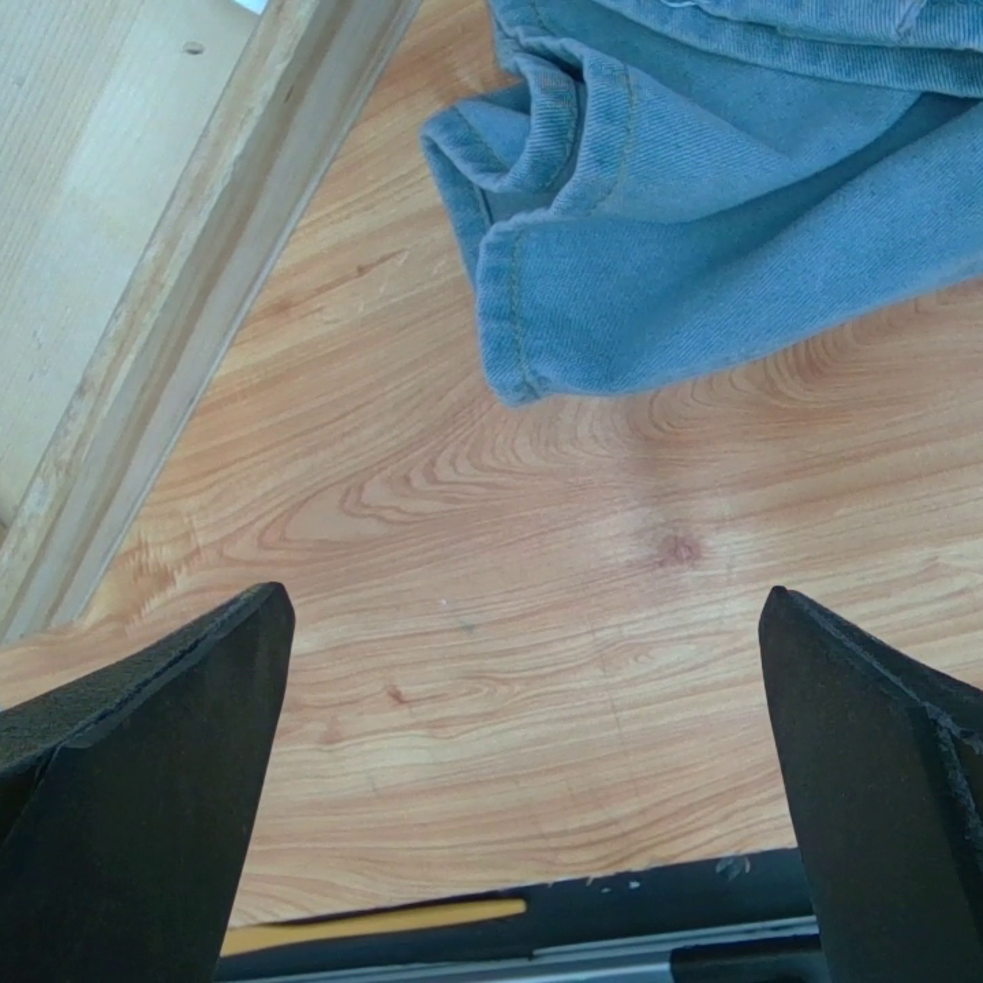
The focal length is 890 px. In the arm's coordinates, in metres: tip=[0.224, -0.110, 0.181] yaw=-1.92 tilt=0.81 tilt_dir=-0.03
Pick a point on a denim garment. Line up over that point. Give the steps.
Denim garment: at (751, 165)
Spot straight below the gripper: (684, 498)
Error right in the picture ≈ 0.023 m
Error up in the picture ≈ 0.100 m
Picture right, in the arm's axes = (cos(yaw), sin(yaw)) = (cos(-1.92), sin(-1.92)) = (-0.342, -0.940)
Picture up, in the arm's axes = (-sin(yaw), cos(yaw)) = (0.940, -0.342)
Move = error right × picture right + error up × picture up = 0.023 × (-0.342, -0.940) + 0.100 × (0.940, -0.342) = (0.086, -0.056) m
Goal = tip + move = (0.224, -0.110) + (0.086, -0.056) = (0.310, -0.166) m
Distance to move = √(0.086² + (-0.056)²) = 0.103 m
Lined up to begin with (within 0.02 m)? 0.103 ≥ 0.02, so no
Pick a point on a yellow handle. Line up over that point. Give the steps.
Yellow handle: at (260, 937)
Spot straight below the gripper: (684, 498)
Error right in the picture ≈ -0.194 m
Error up in the picture ≈ -0.218 m
Picture right, in the arm's axes = (cos(yaw), sin(yaw)) = (cos(-1.92), sin(-1.92)) = (-0.342, -0.940)
Picture up, in the arm's axes = (-sin(yaw), cos(yaw)) = (0.940, -0.342)
Move = error right × picture right + error up × picture up = -0.194 × (-0.342, -0.940) + (-0.218) × (0.940, -0.342) = (-0.139, 0.257) m
Goal = tip + move = (0.224, -0.110) + (-0.139, 0.257) = (0.085, 0.147) m
Distance to move = √((-0.139)² + 0.257²) = 0.292 m
Lined up to begin with (within 0.02 m)? 0.292 ≥ 0.02, so no
